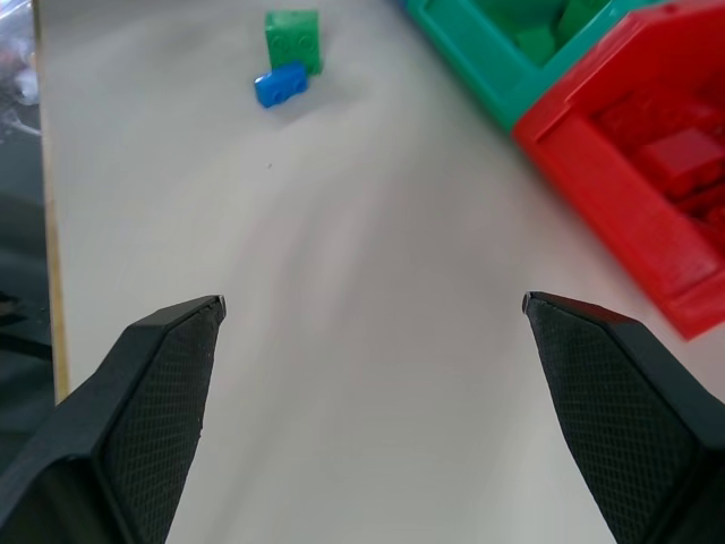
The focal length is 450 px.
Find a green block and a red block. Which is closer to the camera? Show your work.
Green block: pixel (292, 31), depth ≈ 25.2 cm
Red block: pixel (675, 260), depth ≈ 18.1 cm
Compare the depths: 18.1 < 25.2
Answer: red block
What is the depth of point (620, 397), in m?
0.068
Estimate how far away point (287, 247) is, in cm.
22.4
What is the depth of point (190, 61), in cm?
28.5
